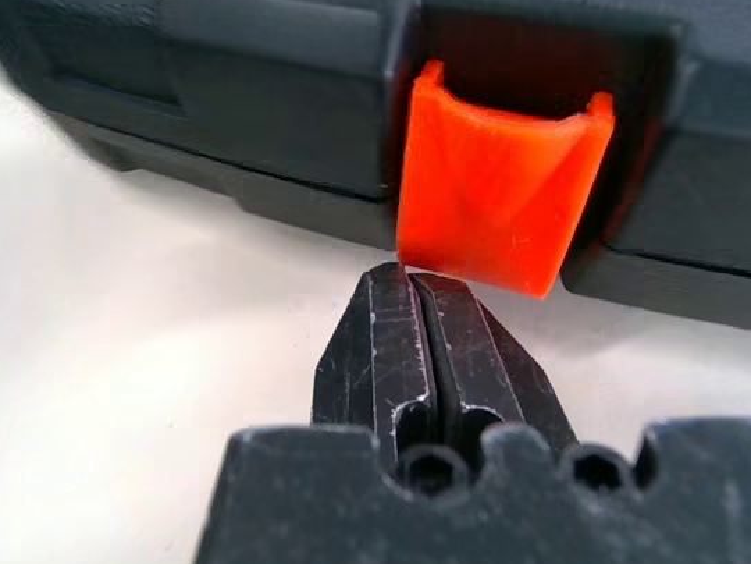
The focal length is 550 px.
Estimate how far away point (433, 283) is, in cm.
9.0
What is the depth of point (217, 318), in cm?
12.8
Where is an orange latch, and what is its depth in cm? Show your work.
Position in the image: (501, 195)
Edges: (402, 163), (588, 198)
Span in pixels = sqrt((588 - 402)^2 + (198 - 163)^2) = 189 px
Physical span: about 2.8 cm
Distance from the camera = focal length * physical span / span in pixels = 550 * 2.8 / 189 = 8.1 cm
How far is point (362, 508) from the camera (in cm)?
4.3
